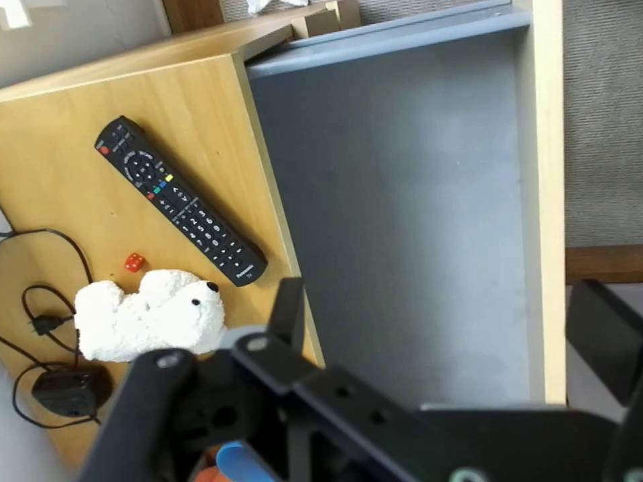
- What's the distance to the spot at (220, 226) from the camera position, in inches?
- roughly 20.4 inches
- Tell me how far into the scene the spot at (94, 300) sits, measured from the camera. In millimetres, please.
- roughly 569 millimetres
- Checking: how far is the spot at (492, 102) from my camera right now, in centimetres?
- roughly 65.7 centimetres
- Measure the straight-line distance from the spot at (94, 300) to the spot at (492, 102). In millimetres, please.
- roughly 558 millimetres
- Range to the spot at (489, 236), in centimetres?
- roughly 74.8 centimetres
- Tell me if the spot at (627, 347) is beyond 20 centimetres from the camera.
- no
